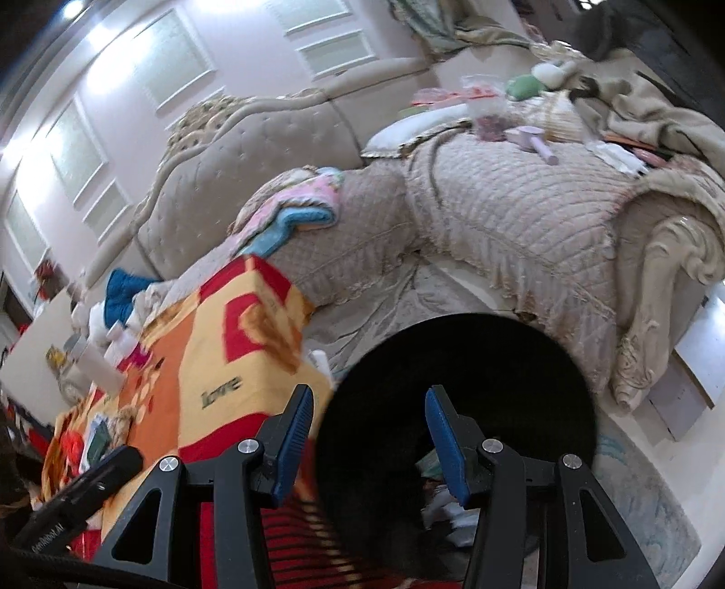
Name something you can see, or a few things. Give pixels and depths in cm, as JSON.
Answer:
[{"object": "quilted beige sofa", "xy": [521, 218], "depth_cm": 52.1}]

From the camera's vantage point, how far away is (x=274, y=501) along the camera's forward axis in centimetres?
6.0

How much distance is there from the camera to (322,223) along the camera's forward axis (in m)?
0.967

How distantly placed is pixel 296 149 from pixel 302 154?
4.8 centimetres

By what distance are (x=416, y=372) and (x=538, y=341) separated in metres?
0.109

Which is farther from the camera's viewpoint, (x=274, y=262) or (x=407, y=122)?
(x=407, y=122)

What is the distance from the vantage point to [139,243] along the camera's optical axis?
1.368 meters

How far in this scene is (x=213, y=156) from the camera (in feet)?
3.953

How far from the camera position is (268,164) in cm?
129.9

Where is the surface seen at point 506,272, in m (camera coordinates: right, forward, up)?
(0.389, 0.687, 0.135)

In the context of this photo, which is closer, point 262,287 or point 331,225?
point 262,287

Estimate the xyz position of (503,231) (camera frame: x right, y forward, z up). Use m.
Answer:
(0.346, 0.608, 0.226)

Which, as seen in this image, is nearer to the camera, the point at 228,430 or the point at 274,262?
the point at 228,430

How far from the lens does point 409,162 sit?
101.2cm

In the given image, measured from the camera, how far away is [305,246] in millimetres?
1017

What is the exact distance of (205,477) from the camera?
0.060 metres

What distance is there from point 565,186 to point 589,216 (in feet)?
0.334

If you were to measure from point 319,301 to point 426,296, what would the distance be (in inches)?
17.39
